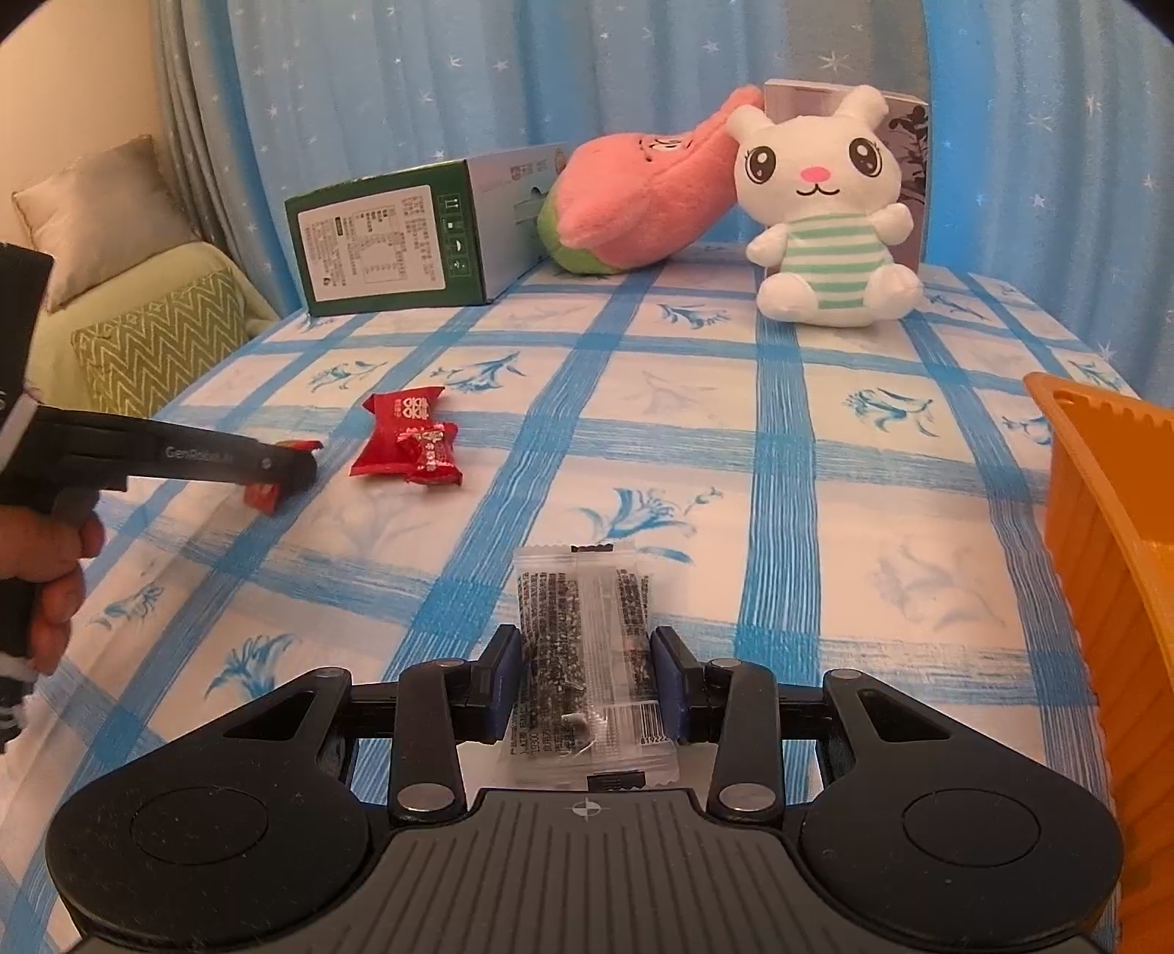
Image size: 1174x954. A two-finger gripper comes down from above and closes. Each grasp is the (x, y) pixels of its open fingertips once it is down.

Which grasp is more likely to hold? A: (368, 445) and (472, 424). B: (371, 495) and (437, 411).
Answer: A

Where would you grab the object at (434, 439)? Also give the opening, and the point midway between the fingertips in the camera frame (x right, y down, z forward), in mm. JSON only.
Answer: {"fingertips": [[348, 454], [485, 432]], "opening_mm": 77, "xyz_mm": [-89, -34, 275]}

